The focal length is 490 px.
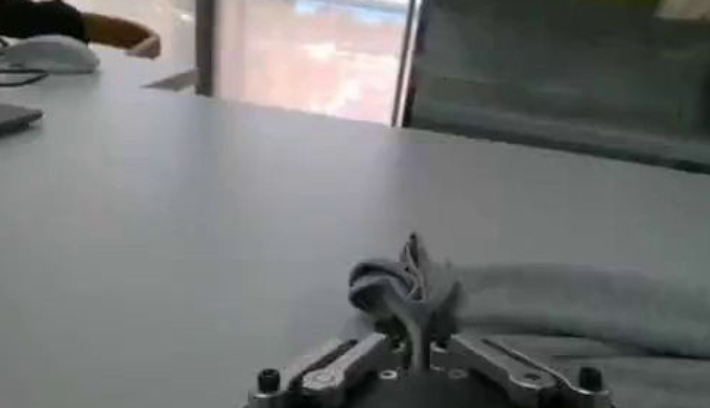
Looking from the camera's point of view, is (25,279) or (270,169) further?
(270,169)

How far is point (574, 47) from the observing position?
1.384 m

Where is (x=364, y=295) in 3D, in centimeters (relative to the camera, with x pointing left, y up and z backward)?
(-0.5, -4.2, -22.1)

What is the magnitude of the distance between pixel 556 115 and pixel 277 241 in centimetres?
107.7

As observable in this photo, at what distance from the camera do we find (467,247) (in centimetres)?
31.4

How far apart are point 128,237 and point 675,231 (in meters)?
0.414

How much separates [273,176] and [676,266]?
0.305 meters

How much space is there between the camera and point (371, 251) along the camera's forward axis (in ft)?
0.963

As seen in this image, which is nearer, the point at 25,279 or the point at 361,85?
the point at 25,279

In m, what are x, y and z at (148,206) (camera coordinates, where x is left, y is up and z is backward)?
(0.130, -0.001, -0.314)

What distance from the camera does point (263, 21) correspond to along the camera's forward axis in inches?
65.42

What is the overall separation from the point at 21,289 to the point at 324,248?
14.7 cm

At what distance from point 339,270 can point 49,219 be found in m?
0.167

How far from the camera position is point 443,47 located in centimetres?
141.6

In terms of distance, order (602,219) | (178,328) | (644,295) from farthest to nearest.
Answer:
(602,219)
(644,295)
(178,328)

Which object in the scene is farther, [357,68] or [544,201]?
[357,68]

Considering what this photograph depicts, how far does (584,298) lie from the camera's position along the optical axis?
25.8 centimetres

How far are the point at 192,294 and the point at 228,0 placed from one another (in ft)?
5.367

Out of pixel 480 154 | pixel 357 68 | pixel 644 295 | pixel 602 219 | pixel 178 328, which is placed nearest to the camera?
pixel 178 328

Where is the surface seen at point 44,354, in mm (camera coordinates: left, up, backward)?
(116, -56, -186)

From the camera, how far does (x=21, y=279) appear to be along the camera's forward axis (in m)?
0.228

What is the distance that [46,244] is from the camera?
0.258 meters

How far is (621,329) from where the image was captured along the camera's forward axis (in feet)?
0.769
